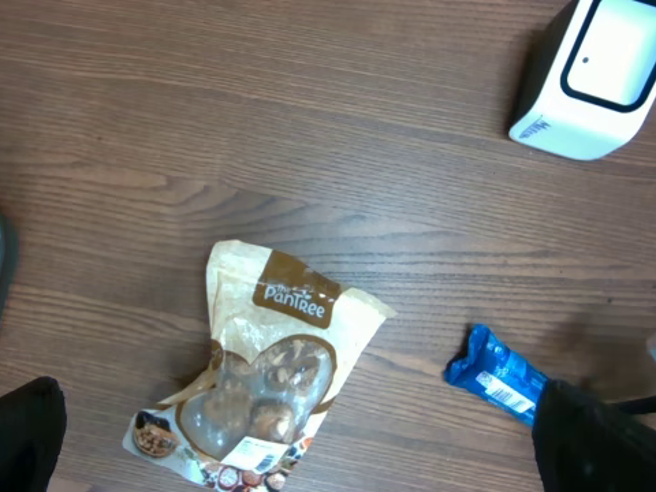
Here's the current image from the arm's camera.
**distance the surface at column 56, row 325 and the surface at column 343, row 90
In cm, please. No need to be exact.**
Close to 34 centimeters.

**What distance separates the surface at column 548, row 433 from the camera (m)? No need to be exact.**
Roughly 0.09 meters from the viewpoint.

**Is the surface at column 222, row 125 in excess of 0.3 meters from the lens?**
Yes

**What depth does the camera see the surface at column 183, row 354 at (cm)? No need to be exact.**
Somewhere near 39 centimeters.

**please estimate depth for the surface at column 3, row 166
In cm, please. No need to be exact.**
Close to 39 centimeters.

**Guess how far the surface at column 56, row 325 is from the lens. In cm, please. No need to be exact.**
Close to 38 centimeters.

